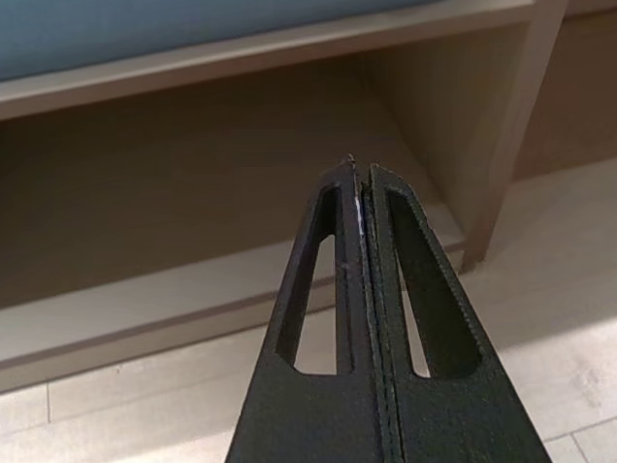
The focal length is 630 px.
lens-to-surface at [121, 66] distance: 50.9 centimeters
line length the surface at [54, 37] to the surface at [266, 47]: 16.7 centimeters
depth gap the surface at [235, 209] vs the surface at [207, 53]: 35.0 centimeters
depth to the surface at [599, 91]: 114.0 centimeters
